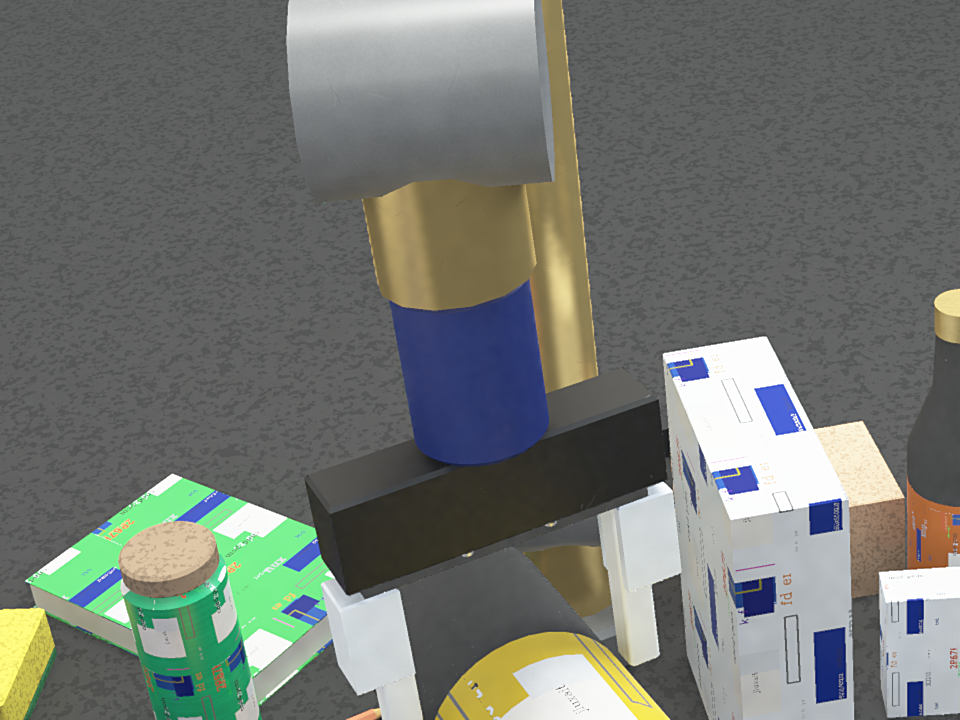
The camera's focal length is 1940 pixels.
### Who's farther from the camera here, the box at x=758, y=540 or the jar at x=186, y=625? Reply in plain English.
In this photo, of the box at x=758, y=540 and the jar at x=186, y=625, the more distant one is the jar.

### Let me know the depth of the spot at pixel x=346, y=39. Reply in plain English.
Measured from the camera, the spot at pixel x=346, y=39 is 61.2 cm away.

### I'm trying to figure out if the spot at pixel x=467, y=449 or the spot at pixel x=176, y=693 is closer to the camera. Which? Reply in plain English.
For the spot at pixel x=467, y=449 versus the spot at pixel x=176, y=693, closer to the camera is the spot at pixel x=467, y=449.

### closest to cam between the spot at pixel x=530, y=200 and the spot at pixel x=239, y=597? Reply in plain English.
The nearer to the camera, of the spot at pixel x=530, y=200 and the spot at pixel x=239, y=597, is the spot at pixel x=530, y=200.

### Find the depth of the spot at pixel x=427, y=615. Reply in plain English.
As far as I can tell, the spot at pixel x=427, y=615 is 78.5 cm from the camera.

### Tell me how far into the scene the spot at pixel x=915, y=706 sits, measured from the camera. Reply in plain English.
The range from the camera to the spot at pixel x=915, y=706 is 111.6 cm.

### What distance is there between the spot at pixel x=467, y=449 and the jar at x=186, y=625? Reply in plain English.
Measured in 3D, the distance from the spot at pixel x=467, y=449 to the jar at x=186, y=625 is 45.4 cm.

